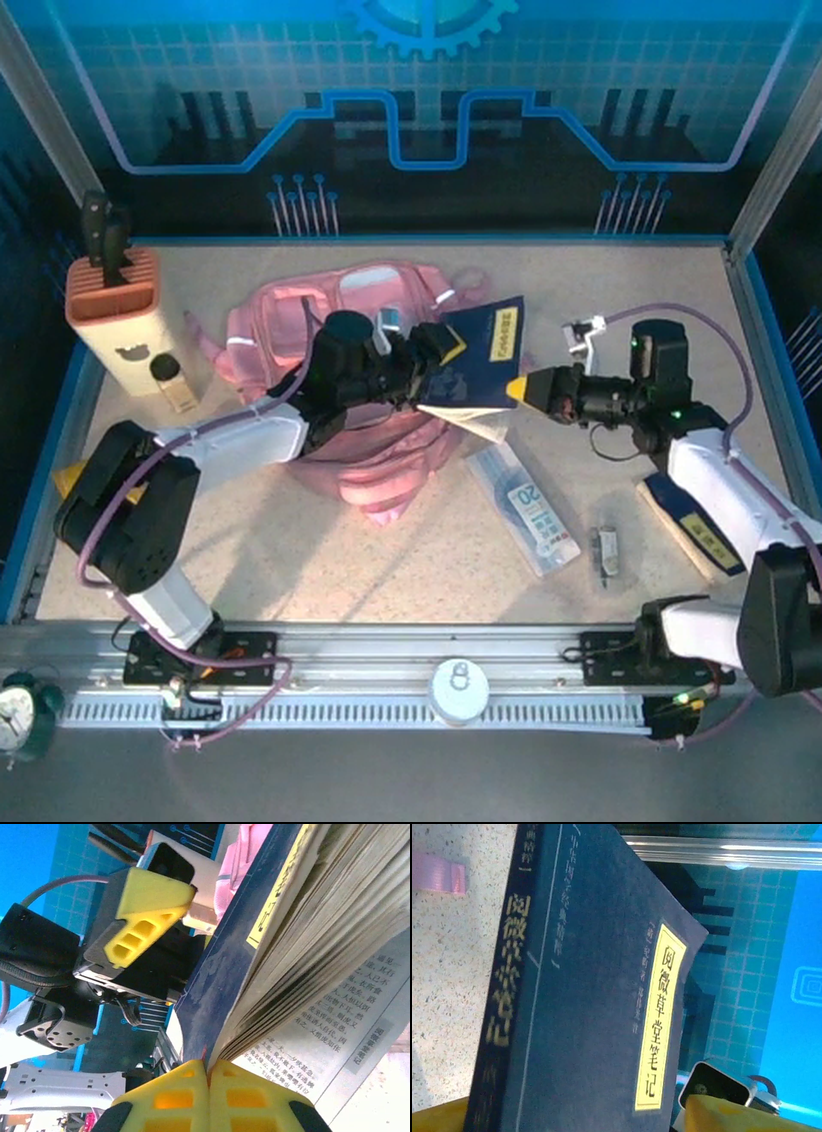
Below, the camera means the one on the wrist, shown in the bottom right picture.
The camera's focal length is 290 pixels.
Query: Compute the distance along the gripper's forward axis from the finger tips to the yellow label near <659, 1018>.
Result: 4.2 centimetres
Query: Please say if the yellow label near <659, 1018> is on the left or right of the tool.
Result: right
